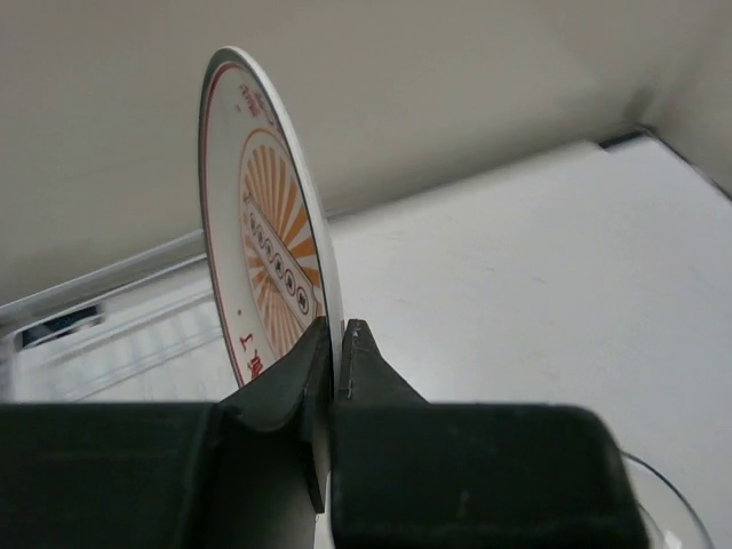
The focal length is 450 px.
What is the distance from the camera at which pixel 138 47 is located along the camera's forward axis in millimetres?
437

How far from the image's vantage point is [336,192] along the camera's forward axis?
0.710 meters

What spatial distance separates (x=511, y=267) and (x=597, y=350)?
0.162 metres

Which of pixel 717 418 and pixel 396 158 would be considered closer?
pixel 717 418

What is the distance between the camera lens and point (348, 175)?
0.690 m

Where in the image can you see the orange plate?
[269,257]

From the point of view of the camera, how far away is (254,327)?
0.767 ft

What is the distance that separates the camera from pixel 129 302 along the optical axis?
0.635 meters

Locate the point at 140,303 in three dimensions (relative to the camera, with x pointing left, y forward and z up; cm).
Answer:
(30.8, 63.3, -3.5)

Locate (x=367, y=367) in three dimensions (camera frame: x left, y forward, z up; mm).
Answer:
(-2, 99, -19)

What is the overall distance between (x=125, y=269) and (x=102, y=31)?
1.088 feet

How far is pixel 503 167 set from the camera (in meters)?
0.780

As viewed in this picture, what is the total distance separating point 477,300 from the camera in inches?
24.99

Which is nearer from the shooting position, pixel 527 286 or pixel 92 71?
pixel 92 71

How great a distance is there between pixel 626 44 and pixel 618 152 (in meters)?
0.181

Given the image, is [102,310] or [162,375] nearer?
[162,375]

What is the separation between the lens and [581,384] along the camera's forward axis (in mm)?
567

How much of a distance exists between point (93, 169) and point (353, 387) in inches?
21.67
